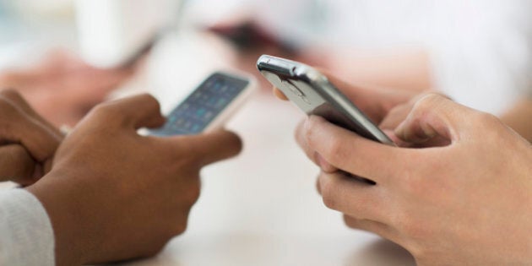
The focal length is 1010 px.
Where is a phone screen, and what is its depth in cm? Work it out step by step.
Pixel: (203, 105)
Edge pixels: (156, 135), (241, 78)
Apparent size = √((241 − 156)² + (135 − 78)²) = 102 px
Real size ≈ 7.0 cm
Depth = focal length × real size / apparent size = 1010 × 7.0 / 102 = 69.3 cm
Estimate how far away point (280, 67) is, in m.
0.47
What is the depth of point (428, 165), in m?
0.47
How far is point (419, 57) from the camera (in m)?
0.89
